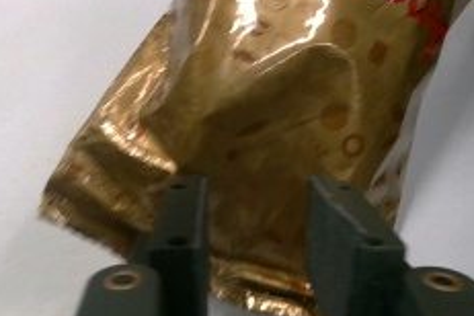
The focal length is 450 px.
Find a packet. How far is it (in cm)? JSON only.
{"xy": [255, 99], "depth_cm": 9.9}
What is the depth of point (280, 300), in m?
0.116
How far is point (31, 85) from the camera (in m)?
0.183
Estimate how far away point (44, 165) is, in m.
0.160
